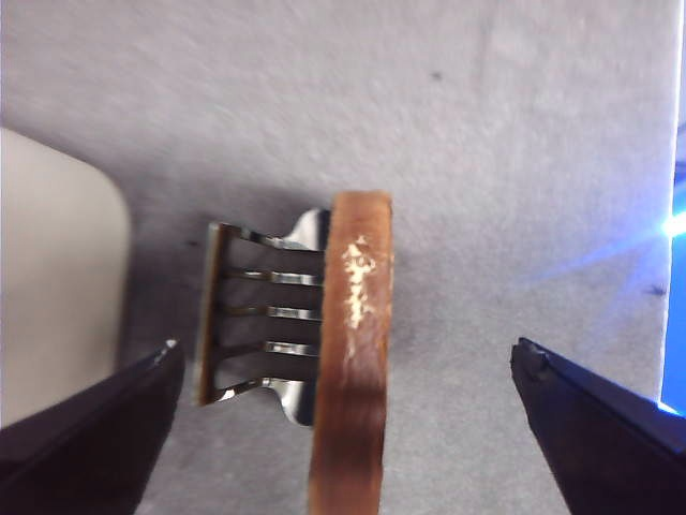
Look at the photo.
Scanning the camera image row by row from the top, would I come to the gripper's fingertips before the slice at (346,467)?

Yes

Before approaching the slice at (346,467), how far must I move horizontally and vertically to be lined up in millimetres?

Left 1 mm; down 17 mm

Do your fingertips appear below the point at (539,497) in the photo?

No

